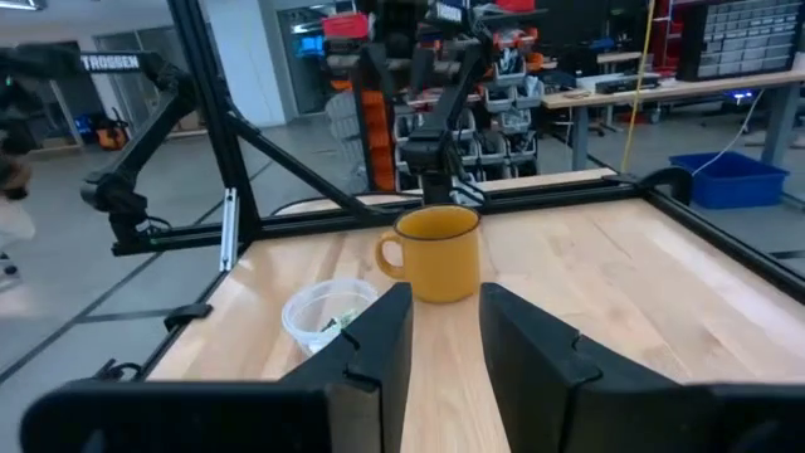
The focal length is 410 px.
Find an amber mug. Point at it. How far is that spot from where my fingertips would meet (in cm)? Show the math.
Where the fingertips would meet: pixel (444, 300), depth: about 10.9 cm
Amber mug: pixel (445, 266), depth: about 48.5 cm
Ahead = object depth - fingertip depth = 48.5 - 10.9 = 37.6 cm
Right of the fingertips: about 3.8 cm
Down from the fingertips: about 2.3 cm
Total distance = sqrt(ahead^2 + right^2 + down^2) = sqrt(37.6^2 + 3.8^2 + 2.3^2) = 37.9 cm
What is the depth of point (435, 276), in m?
0.493
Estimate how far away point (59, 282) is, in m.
2.757
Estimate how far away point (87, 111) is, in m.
4.586
